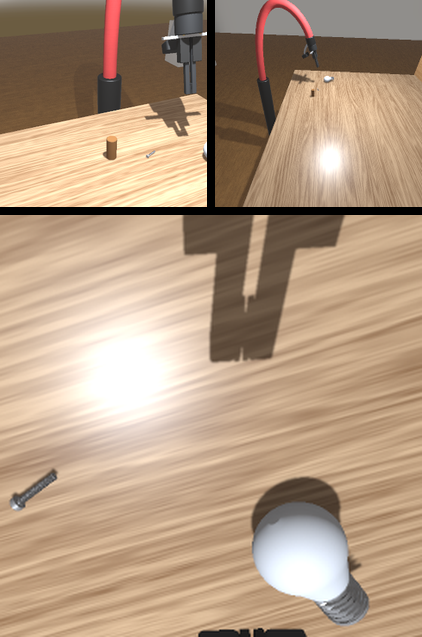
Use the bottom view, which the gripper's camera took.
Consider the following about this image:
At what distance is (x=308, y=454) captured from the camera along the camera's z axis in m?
0.23

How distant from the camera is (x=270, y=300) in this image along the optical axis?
202mm

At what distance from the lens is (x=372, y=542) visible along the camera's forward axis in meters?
0.26

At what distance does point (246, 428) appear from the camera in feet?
0.73

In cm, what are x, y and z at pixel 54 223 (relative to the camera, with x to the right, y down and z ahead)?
(-6.1, -7.6, 18.3)

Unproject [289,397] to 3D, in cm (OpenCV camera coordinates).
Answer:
(3.8, -1.2, 21.9)

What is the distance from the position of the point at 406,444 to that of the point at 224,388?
0.333 ft

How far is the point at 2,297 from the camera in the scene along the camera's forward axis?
0.621ft

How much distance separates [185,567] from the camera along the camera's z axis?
0.816 ft

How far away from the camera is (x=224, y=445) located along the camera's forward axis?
224 mm

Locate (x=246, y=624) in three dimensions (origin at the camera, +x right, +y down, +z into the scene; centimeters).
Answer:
(2.4, 13.0, 27.1)

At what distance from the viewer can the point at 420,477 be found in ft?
0.80

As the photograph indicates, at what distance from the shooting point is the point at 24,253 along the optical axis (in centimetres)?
18.5
